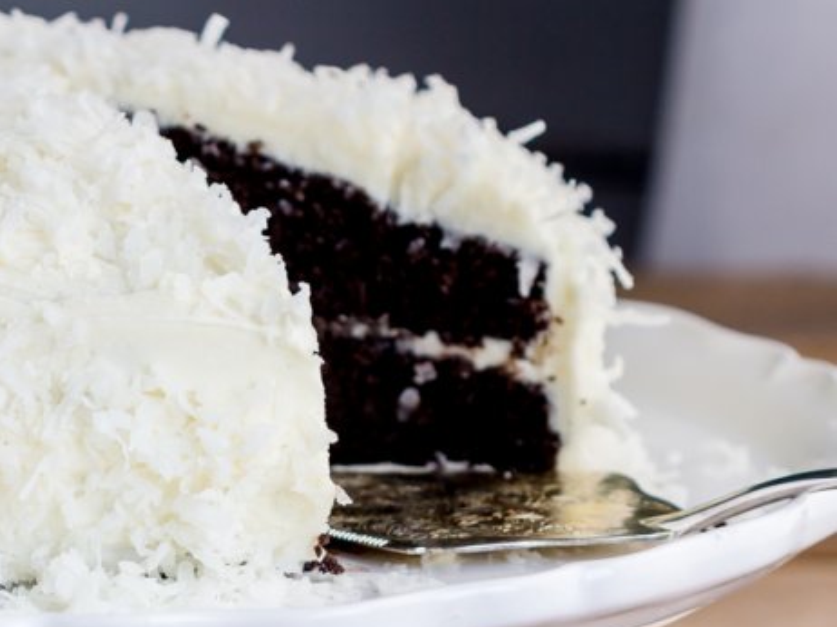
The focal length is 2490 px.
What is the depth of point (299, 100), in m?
0.543
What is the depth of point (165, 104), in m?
0.543
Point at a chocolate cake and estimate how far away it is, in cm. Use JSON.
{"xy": [401, 316], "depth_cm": 56.7}
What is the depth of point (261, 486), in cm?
43.3
